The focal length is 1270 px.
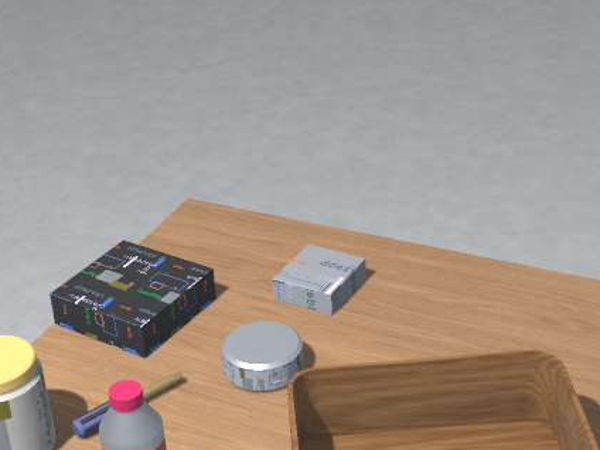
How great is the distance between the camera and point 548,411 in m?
1.226

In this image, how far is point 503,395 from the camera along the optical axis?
48.32 inches

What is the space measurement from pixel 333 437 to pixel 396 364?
10.3 centimetres

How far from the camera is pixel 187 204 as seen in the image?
65.15 inches

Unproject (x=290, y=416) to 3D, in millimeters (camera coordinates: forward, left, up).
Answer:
(1139, 8, -172)

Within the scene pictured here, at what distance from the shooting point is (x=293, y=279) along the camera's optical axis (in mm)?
1435

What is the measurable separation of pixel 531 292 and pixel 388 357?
20.0 cm

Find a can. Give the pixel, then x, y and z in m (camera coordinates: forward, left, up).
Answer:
(262, 355), at (1.303, 0.038, -0.134)

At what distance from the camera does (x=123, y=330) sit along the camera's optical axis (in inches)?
53.75

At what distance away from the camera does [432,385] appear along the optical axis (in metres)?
1.216

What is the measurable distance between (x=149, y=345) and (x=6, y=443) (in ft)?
0.733

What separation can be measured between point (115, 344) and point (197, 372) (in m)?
0.107

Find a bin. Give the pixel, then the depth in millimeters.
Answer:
(440, 442), 1224 millimeters

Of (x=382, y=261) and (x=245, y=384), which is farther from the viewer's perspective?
(x=382, y=261)

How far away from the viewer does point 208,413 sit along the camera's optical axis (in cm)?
128.2

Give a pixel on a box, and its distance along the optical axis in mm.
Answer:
(319, 279), 1432 mm

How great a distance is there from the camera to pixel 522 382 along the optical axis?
1221 millimetres

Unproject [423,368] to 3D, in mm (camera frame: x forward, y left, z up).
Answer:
(1205, -117, -135)

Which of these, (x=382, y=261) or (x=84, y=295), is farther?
(x=382, y=261)
